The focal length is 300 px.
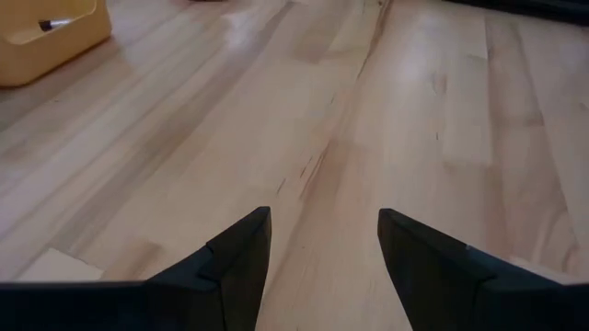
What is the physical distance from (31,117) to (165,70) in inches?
4.77

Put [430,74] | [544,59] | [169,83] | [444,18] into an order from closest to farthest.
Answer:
[169,83] → [430,74] → [544,59] → [444,18]

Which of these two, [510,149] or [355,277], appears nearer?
[355,277]

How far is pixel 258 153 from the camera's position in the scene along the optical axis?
242 mm

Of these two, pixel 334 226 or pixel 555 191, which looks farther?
pixel 555 191

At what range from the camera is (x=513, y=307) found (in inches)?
1.93

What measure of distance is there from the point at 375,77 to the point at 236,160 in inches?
7.14

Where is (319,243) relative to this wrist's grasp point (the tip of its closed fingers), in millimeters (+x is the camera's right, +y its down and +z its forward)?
(5, 30, 85)

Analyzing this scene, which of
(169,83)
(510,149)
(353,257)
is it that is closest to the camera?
(353,257)

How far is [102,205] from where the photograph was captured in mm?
203

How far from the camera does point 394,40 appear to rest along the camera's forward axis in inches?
14.76

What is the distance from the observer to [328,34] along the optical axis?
0.376m

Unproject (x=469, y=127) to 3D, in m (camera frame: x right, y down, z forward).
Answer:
(0.162, -0.038, 0.277)

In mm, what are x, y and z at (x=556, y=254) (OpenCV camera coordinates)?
(175, 58, 198)

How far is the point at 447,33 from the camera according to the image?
1.306 ft

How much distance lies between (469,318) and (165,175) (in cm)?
21.2

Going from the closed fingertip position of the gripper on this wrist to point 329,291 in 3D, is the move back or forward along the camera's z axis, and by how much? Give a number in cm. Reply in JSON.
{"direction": "forward", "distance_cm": 6.5}

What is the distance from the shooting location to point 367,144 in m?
0.254

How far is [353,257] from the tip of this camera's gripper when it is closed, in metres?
0.092

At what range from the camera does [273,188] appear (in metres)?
0.221

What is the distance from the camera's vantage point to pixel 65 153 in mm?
231

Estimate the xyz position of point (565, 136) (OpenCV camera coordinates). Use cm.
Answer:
(25.2, -3.0, 27.6)

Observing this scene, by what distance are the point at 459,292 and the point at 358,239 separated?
0.450 feet

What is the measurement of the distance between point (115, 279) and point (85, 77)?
0.223 metres

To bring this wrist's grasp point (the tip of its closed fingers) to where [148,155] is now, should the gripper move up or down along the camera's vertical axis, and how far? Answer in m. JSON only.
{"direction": "up", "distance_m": 0.029}
